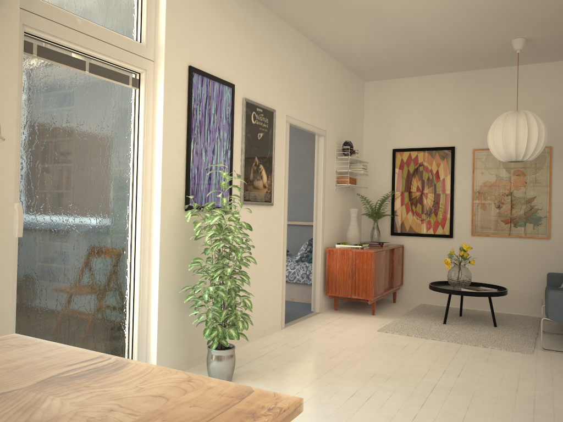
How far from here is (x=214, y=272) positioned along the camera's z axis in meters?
3.02

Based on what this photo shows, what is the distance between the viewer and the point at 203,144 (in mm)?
3491

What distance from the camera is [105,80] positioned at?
9.43 feet

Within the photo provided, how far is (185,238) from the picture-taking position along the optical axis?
11.0ft

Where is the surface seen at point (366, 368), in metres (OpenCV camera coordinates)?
(0.62, 1.16, 3.52)

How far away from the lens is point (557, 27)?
4.55 m

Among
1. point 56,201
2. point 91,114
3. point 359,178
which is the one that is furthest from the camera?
point 359,178

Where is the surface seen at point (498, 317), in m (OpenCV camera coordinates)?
(2.38, 1.21, 5.34)

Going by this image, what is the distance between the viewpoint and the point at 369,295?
5.19 metres

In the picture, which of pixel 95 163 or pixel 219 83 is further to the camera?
pixel 219 83

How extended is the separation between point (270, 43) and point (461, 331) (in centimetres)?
320

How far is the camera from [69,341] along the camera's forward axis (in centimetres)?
269

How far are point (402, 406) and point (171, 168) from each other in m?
2.05

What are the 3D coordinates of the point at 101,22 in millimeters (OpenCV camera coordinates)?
(-1049, -1076, 2840)

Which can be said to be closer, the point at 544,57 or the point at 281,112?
the point at 281,112

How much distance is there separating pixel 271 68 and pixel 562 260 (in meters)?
3.89

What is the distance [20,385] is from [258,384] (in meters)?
2.33

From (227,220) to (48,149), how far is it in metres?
1.09

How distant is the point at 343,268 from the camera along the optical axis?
5336mm

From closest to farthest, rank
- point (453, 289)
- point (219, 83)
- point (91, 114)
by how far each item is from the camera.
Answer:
point (91, 114) → point (219, 83) → point (453, 289)

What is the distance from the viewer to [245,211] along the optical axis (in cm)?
403

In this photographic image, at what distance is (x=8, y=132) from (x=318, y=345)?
2.86 metres

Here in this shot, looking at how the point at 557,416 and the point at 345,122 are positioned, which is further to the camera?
the point at 345,122
